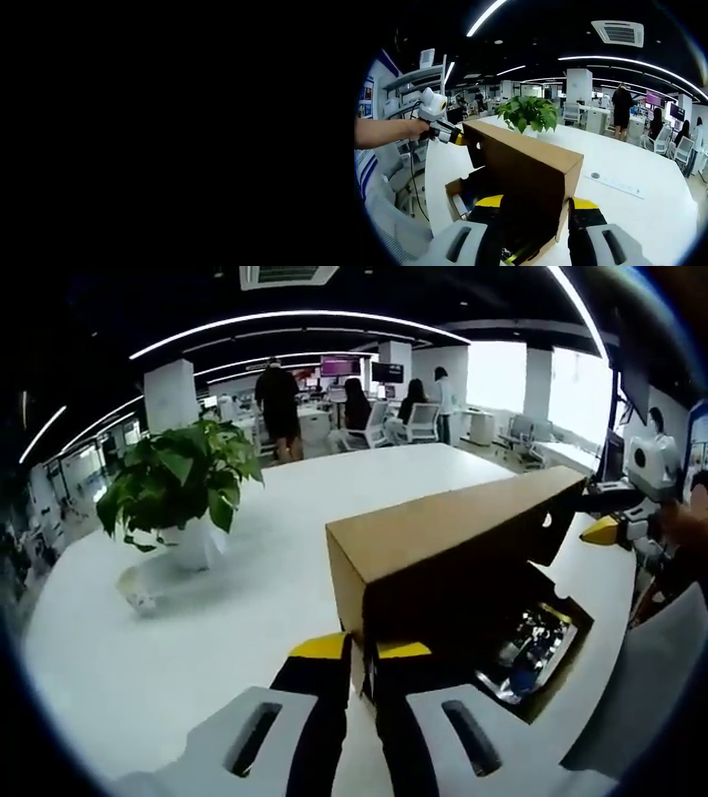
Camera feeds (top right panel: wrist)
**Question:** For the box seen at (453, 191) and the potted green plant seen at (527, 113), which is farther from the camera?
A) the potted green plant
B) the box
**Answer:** A)

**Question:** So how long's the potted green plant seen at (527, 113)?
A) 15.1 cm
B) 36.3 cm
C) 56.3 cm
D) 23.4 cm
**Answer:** B)

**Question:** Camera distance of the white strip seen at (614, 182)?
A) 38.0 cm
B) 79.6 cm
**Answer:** A)

